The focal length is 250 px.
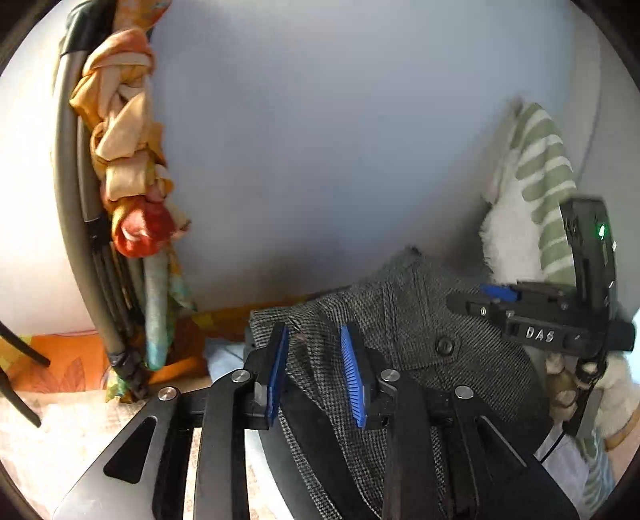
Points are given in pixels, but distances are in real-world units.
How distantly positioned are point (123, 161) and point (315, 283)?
0.848ft

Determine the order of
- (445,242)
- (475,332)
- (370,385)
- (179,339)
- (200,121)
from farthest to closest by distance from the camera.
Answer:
(445,242), (179,339), (475,332), (200,121), (370,385)

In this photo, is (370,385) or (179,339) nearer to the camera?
(370,385)

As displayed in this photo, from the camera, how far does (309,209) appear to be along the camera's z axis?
0.769ft

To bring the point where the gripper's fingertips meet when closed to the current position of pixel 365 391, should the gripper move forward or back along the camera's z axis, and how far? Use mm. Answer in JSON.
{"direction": "back", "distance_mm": 62}

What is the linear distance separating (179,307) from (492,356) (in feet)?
0.889

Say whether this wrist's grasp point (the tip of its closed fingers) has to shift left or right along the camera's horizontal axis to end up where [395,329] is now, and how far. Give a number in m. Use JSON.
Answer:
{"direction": "right", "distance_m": 0.064}

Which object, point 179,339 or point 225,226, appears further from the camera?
point 179,339

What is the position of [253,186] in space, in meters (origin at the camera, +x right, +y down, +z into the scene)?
(-0.051, -0.065, 0.192)

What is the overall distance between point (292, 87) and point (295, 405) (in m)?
0.226

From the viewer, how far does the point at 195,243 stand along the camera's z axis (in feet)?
0.652

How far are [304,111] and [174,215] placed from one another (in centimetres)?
12.6

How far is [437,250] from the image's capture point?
418 millimetres

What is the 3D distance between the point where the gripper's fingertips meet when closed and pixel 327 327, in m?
0.047

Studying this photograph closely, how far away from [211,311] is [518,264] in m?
0.474

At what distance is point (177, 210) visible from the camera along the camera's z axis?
0.125 m

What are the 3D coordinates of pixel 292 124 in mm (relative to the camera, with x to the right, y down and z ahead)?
(-18, -110, 171)

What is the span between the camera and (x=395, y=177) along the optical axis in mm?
258

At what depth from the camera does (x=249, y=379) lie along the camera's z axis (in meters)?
0.071

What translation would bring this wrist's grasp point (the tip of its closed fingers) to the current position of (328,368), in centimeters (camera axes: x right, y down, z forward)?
(0.9, 3.6, 2.6)

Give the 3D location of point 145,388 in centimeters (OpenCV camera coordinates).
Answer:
(-15.5, 11.3, 16.3)

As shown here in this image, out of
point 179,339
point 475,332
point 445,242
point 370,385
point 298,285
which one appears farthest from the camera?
point 445,242

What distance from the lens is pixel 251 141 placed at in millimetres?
166

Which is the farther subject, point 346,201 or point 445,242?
point 445,242

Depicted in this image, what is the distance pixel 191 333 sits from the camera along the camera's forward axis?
24.2 cm

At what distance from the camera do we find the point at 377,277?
215mm

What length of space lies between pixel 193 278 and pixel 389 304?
0.183 metres
